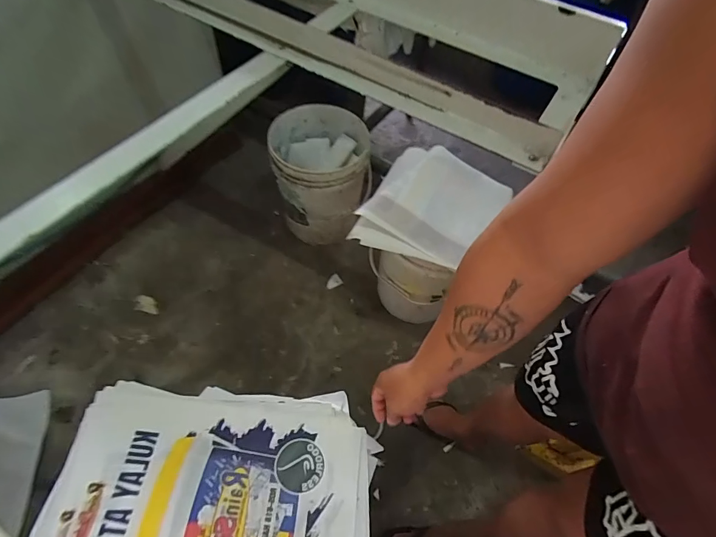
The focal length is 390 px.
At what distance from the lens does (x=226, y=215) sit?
4.720 feet

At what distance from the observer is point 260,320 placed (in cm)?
123.3

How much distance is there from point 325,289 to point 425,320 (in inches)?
13.58

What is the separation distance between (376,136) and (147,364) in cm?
143.8

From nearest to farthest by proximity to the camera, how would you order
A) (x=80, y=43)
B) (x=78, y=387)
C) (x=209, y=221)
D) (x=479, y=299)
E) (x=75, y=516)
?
(x=479, y=299) < (x=75, y=516) < (x=80, y=43) < (x=78, y=387) < (x=209, y=221)

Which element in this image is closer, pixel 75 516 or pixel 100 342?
pixel 75 516

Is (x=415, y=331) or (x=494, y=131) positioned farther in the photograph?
(x=415, y=331)

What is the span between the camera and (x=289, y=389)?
3.706ft

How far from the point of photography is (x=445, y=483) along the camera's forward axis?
101.7 cm

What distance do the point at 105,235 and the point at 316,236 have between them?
2.240 feet

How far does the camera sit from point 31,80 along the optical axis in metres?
0.999

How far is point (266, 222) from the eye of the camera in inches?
56.07

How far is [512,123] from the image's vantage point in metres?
0.616

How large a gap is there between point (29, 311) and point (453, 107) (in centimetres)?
133.1

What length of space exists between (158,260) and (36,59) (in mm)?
597

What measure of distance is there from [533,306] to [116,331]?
3.979 feet

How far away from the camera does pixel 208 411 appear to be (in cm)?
60.8

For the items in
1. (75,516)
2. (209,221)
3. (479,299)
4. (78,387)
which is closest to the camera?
(479,299)

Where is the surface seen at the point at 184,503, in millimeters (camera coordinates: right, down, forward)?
(-243, 329, 546)

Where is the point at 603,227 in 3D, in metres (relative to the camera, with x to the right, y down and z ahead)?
(0.163, -0.027, 0.259)

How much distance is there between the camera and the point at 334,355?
1.194m

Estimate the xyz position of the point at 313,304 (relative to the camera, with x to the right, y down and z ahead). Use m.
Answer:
(-0.146, 0.119, 1.289)

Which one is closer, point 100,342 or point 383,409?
point 383,409
